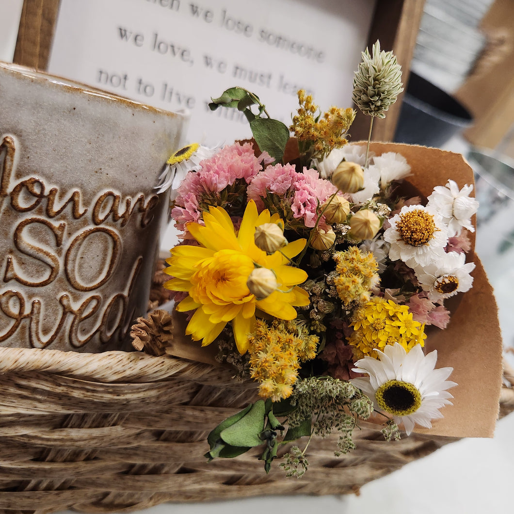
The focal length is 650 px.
Query: What is the depth value of the pink statice cluster @ column 215, row 181 (cm)? A rough figure will do. Answer in a sentence.
Result: The depth of the pink statice cluster @ column 215, row 181 is 26 centimeters.
Query: How far into the scene is the white daisy flower @ column 405, row 385, counting from the camera (cm)? A rough figure will do. Answer in a sentence.
Result: The distance between the lens and the white daisy flower @ column 405, row 385 is 25 centimeters.
Query: camera-to-kraft paper wrap @ column 462, row 328 minus camera-to-spot at pixel column 48, row 375 (cm)? A rough figure will do. Answer in a sentence.
Result: Seen from the camera, the kraft paper wrap @ column 462, row 328 lies further off than the spot at pixel column 48, row 375 by about 6 centimeters.
Query: camera distance: the spot at pixel column 483, row 390 less than the yellow daisy flower @ column 231, row 275? True or false?
Result: False
Query: Camera-to-spot at pixel column 26, row 315 range (cm)? A rough figure will do. Answer in a sentence.
Result: The spot at pixel column 26, row 315 lies at roughly 25 centimeters from the camera.
